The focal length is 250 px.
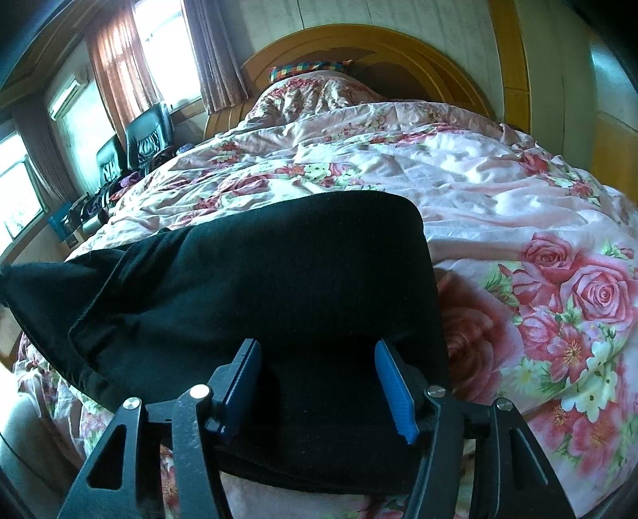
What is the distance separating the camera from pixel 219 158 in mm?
597

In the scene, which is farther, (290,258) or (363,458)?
(290,258)

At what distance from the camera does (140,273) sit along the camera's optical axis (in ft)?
0.542

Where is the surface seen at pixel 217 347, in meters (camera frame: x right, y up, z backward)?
(-0.055, -0.038, -0.126)

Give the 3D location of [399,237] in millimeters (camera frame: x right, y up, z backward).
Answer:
(45, 23, -128)

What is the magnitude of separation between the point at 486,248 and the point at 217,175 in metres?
0.567

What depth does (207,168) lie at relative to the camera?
0.576 metres

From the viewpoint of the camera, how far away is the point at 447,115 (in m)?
0.490

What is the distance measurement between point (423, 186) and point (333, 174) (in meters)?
0.145

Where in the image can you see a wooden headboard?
(399, 44)

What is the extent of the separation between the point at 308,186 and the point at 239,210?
11.2cm

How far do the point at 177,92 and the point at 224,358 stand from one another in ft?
7.859

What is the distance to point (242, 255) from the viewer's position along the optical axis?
14.4cm

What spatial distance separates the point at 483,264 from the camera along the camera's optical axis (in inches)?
6.27

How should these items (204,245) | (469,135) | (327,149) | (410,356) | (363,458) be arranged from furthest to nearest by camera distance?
1. (327,149)
2. (469,135)
3. (204,245)
4. (410,356)
5. (363,458)

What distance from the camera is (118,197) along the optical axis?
140.4 centimetres

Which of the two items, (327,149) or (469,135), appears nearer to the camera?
(469,135)

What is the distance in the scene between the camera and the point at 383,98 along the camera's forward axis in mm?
1176
